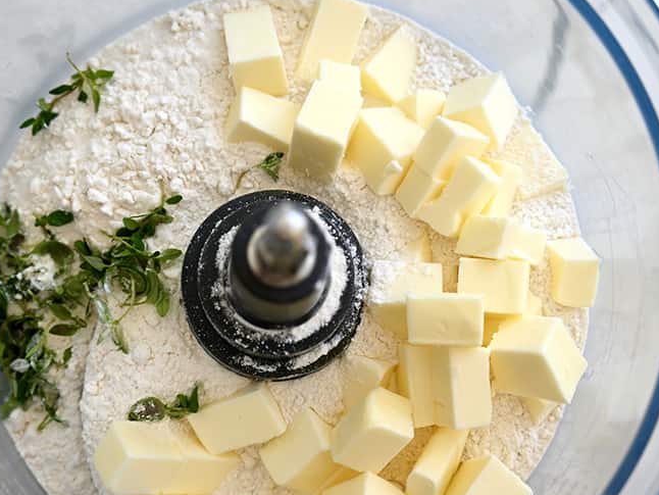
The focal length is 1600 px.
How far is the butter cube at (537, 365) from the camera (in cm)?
40.6
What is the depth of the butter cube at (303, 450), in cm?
41.2
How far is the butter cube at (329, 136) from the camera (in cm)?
41.0
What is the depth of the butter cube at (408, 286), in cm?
41.5
